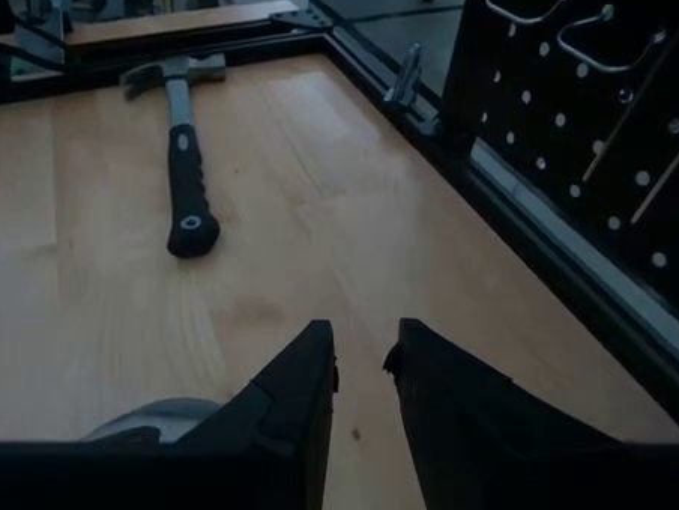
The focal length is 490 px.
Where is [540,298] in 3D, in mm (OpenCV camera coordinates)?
(130, 29, 325)

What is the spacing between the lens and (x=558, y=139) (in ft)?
1.044

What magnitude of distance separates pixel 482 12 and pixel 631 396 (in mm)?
267

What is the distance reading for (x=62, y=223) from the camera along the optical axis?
350 millimetres

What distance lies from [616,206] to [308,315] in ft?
0.634

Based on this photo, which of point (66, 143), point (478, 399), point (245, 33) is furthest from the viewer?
point (245, 33)

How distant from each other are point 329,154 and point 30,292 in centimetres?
25.6

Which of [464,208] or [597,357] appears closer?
[597,357]

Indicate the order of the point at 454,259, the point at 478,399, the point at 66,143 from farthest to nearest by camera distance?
the point at 66,143 → the point at 454,259 → the point at 478,399

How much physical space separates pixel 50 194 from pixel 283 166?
0.617 feet

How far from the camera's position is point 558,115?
313 mm

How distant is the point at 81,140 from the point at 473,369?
1.464ft

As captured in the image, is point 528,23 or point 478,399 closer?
point 478,399

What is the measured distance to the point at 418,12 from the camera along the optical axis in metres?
2.990

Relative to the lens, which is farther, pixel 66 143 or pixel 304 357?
pixel 66 143

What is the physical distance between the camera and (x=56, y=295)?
30.3cm

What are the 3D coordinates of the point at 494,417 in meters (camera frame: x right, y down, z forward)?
(0.020, 0.021, 0.065)

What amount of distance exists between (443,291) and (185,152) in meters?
0.229

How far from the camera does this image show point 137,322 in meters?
0.292

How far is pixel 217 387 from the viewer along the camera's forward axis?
26.5 cm

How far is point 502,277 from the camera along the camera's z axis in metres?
0.337

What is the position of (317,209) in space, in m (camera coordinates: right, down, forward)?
(-0.018, -0.035, 0.376)

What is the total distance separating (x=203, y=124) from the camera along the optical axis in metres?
0.453
